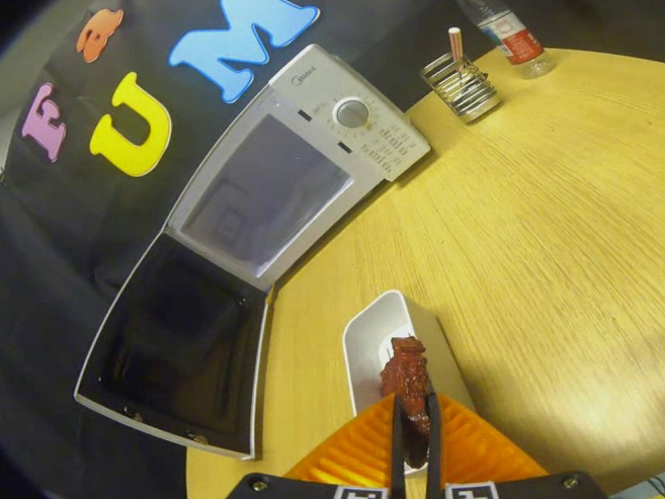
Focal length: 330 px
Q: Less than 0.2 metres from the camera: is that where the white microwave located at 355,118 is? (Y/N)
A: N
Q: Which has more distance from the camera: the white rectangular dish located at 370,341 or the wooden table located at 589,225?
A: The white rectangular dish lies farther out.
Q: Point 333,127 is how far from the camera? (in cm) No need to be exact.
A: About 39 centimetres.
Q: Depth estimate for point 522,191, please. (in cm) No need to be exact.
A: It's about 25 centimetres away.
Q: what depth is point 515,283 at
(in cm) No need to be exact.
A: Close to 20 centimetres.
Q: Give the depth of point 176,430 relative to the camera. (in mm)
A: It's 303 millimetres away.
